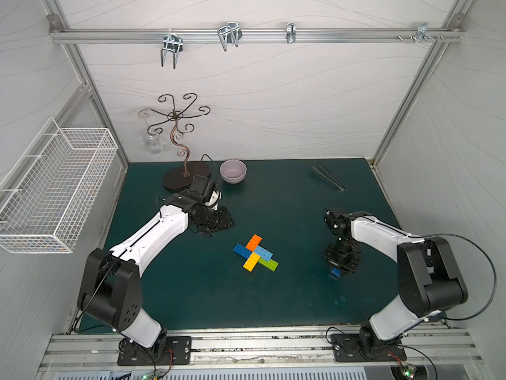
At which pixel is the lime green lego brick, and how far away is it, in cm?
(272, 265), 91.3 cm
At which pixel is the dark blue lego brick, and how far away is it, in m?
(239, 248), 0.941 m
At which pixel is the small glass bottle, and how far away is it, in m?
(153, 143), 1.005 m
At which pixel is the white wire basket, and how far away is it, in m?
(72, 167), 0.777 m
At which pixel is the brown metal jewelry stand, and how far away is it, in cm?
(177, 179), 114.3 cm
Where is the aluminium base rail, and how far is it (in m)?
(315, 348), 0.772 m
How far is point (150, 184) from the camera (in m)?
1.144
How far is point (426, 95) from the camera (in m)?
0.951
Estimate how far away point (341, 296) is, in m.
0.853
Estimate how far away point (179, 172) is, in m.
1.165
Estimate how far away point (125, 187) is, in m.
1.148
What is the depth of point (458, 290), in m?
0.472
